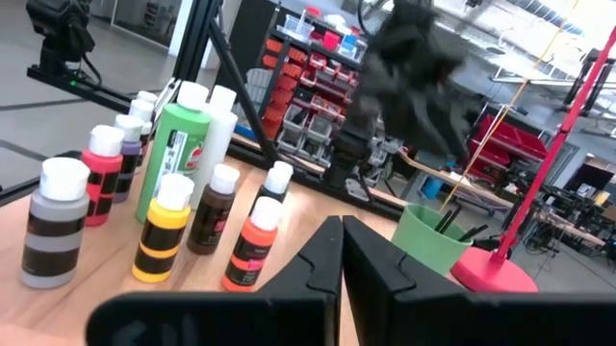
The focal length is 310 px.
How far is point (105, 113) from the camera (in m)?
2.669
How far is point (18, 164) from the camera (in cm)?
164.5
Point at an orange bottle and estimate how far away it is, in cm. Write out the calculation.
Location: (260, 229)
Edge pixels: (237, 239), (269, 252)
Size in the image = √((269 - 237)² + (252 - 239)²) = 35 px
Physical size ≈ 3.2 cm
Depth = focal length · physical size / size in the image = 310 · 3.2 / 35 = 28.3 cm
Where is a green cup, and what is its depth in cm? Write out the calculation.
Location: (435, 248)
Edge pixels: (401, 218), (459, 257)
Size in the image = √((459 - 401)² + (257 - 218)²) = 70 px
Physical size ≈ 7.5 cm
Depth = focal length · physical size / size in the image = 310 · 7.5 / 70 = 33.2 cm
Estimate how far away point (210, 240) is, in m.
0.336
